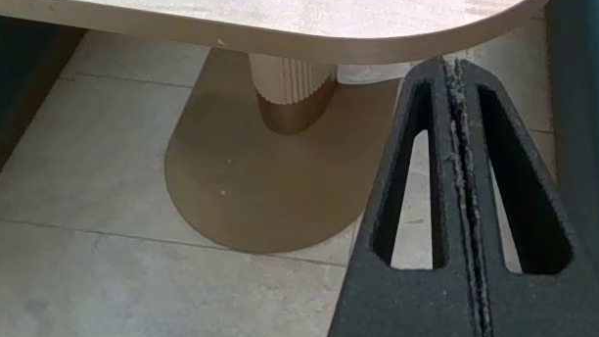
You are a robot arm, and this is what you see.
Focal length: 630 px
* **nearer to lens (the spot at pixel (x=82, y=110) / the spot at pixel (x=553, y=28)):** The spot at pixel (x=553, y=28)
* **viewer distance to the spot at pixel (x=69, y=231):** 111 centimetres
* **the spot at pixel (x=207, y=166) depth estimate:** 117 centimetres
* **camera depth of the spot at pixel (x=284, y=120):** 117 centimetres
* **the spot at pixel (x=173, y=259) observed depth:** 107 centimetres
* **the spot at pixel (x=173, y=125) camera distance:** 122 centimetres
